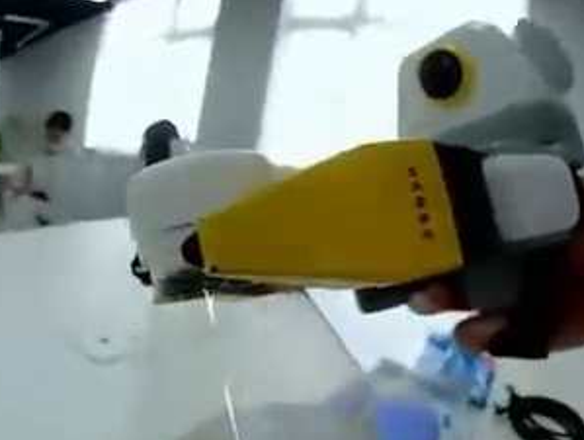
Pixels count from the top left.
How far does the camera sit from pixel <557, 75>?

0.15 meters.

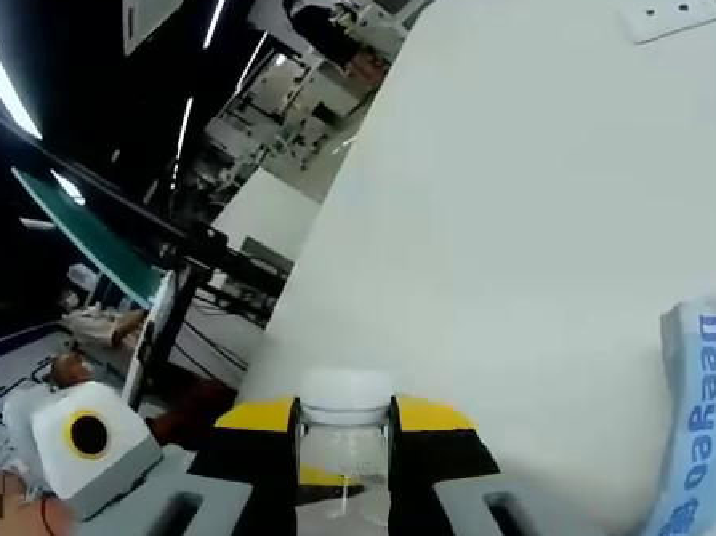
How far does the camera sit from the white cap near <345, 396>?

0.11 meters.

